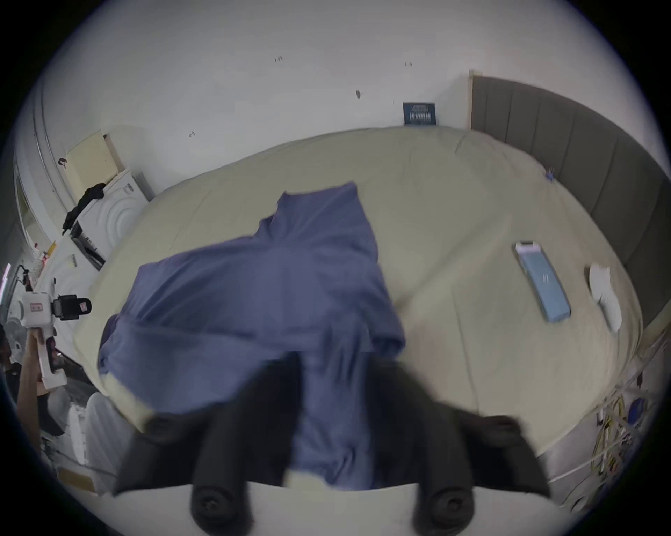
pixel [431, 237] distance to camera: 11 inches.
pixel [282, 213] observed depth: 14 inches.
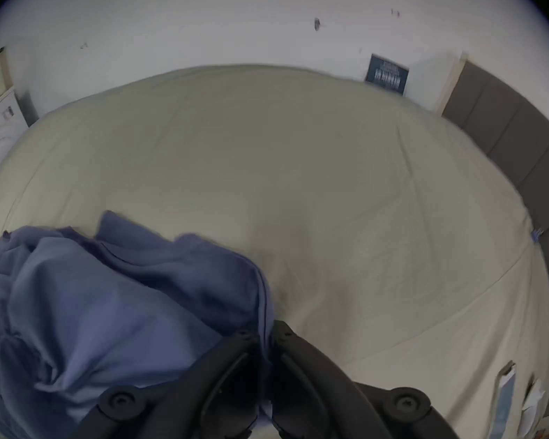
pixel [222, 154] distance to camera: 8 inches.
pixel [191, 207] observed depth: 7 inches.
